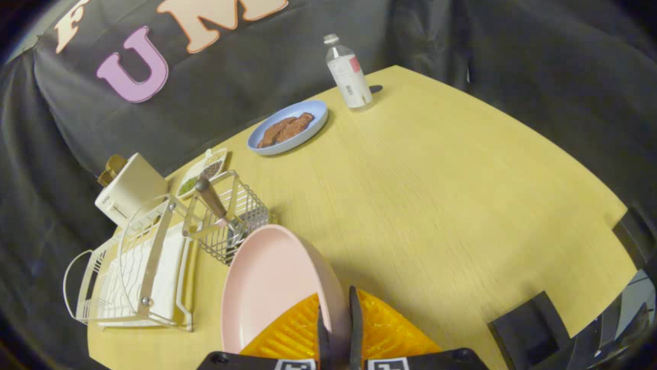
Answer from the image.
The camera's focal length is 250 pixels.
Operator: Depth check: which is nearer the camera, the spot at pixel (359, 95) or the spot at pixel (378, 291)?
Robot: spot at pixel (378, 291)
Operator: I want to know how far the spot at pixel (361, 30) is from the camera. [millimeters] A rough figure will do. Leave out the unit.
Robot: 597
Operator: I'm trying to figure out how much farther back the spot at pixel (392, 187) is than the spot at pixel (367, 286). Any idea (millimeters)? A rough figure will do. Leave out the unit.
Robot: 81
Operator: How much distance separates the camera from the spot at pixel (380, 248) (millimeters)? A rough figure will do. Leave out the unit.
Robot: 266
